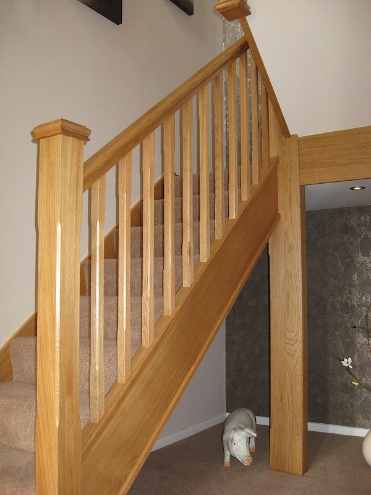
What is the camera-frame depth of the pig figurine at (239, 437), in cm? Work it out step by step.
Edge pixels: (242, 407), (244, 465)
Physical span parallel to the image plane ≈ 34.5 cm
Span in the image = √((244 - 242)² + (465 - 407)²) = 58 px
Focal length ≈ 480 px
Distance = focal length × physical span / span in the image = 480 × 34.5 / 58 = 285.5 cm
